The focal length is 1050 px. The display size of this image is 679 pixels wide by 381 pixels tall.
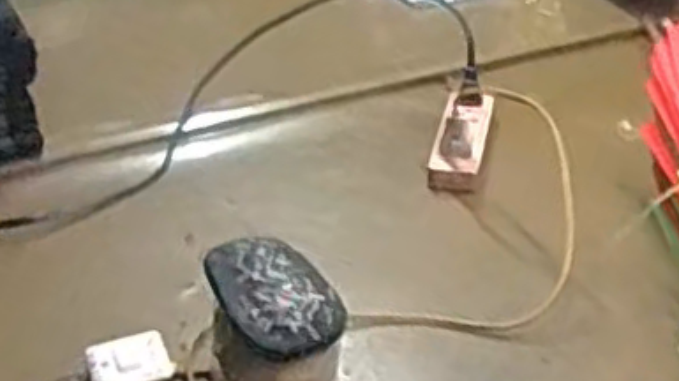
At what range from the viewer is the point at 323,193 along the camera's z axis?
0.924 m

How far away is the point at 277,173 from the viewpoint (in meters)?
0.950

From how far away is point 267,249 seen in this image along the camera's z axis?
631 millimetres

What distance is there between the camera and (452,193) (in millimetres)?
909

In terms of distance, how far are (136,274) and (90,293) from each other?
0.039 metres

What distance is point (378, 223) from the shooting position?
2.909 ft

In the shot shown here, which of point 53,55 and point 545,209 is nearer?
point 545,209

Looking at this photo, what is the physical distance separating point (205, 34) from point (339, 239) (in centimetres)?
68.3

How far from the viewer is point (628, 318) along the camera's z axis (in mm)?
753

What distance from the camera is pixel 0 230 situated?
0.877 m

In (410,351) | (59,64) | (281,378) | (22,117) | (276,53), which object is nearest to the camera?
(281,378)

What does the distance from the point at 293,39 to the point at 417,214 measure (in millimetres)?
310

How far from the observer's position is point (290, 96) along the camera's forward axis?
1.103 meters

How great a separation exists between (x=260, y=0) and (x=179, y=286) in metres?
0.719

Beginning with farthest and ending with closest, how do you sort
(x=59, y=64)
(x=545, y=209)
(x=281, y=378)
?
1. (x=59, y=64)
2. (x=545, y=209)
3. (x=281, y=378)

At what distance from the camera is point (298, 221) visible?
88.4cm

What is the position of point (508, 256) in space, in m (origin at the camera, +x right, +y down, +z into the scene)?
(0.136, 0.053, 0.843)

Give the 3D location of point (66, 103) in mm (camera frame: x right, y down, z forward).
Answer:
(-361, -116, 1420)

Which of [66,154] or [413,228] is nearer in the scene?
[413,228]

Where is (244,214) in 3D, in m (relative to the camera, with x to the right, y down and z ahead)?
(-0.079, 0.020, 0.888)

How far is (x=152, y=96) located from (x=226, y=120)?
1.469 ft

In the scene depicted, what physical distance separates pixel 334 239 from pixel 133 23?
66.1 cm

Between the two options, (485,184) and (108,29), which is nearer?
(485,184)
